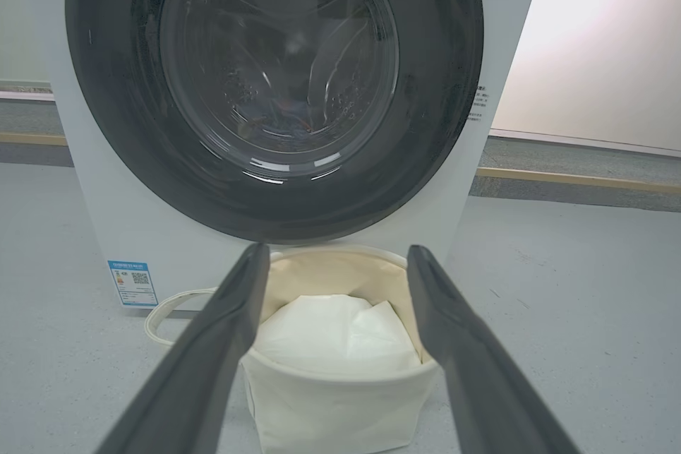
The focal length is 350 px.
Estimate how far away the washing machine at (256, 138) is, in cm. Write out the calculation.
Actual span ≈ 59.3 cm
Endpoints: (66, 138), (485, 138)
Span in pixels = 485 - 66 = 419 px
Depth = focal length · actual span / span in pixels = 350 · 59.3 / 419 = 49.5 cm
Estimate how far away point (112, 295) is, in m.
0.737
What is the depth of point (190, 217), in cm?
51.2
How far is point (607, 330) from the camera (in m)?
0.798
